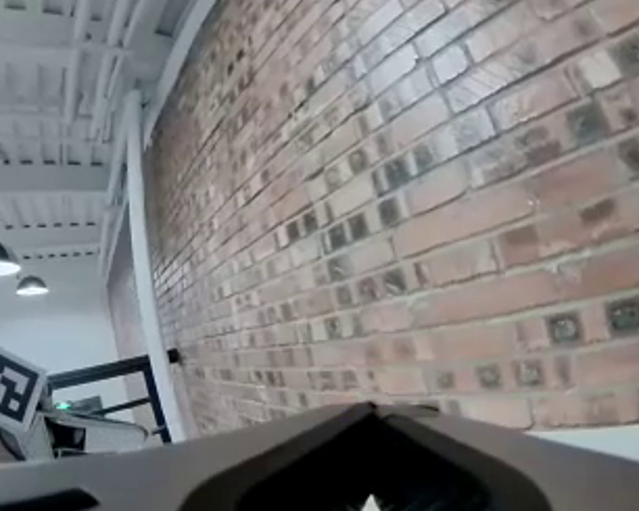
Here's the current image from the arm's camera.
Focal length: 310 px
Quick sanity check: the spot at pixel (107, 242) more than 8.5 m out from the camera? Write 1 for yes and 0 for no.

0

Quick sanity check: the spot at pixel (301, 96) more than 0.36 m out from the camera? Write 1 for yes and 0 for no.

1

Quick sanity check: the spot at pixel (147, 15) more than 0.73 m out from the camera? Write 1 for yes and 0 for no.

1

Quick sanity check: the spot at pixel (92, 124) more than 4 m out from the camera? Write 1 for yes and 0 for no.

0

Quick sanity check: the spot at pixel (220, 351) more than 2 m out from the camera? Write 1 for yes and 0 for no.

0

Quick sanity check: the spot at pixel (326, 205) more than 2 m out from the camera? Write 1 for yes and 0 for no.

0

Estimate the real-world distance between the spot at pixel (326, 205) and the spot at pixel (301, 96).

0.29 m

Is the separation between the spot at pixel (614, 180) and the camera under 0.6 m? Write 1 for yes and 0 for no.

1

